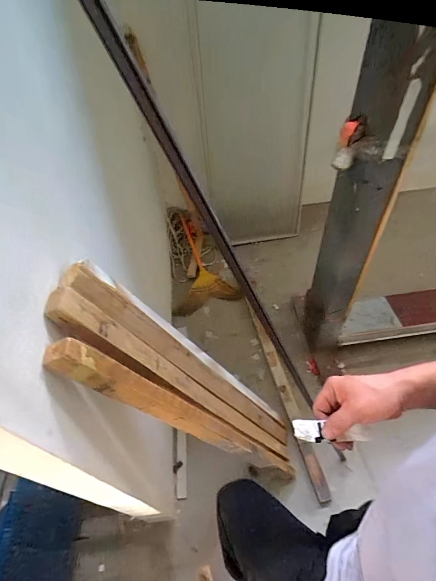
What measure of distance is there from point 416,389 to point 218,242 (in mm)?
1738

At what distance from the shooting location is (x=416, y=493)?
0.971 ft

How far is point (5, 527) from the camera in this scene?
966mm

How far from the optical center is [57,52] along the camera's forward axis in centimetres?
31.8

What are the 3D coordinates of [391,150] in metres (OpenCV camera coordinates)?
(0.455, -0.368, 0.823)

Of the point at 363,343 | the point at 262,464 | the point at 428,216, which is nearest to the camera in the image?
the point at 262,464

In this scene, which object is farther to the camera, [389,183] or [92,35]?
[389,183]

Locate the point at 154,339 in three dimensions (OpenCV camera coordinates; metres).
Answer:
(-0.146, 0.112, 0.717)

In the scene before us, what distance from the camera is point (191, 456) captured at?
1.344m

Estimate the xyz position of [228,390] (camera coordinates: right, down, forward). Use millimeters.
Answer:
(33, 323, 1011)

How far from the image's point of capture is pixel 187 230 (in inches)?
86.32

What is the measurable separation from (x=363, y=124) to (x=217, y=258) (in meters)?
1.361

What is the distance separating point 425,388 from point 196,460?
1.161 metres

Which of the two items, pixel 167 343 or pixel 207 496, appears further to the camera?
pixel 207 496

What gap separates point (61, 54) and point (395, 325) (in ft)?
5.628

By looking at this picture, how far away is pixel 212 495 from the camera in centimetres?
130.0

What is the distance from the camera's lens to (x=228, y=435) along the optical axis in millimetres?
860

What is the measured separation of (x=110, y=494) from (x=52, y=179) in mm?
745

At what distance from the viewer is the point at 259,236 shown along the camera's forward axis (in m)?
2.204

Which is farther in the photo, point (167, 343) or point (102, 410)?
point (167, 343)

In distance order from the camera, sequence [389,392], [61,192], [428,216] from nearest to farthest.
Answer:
[389,392], [61,192], [428,216]

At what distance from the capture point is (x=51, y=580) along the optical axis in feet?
3.392

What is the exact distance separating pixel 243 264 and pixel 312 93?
1.026 meters
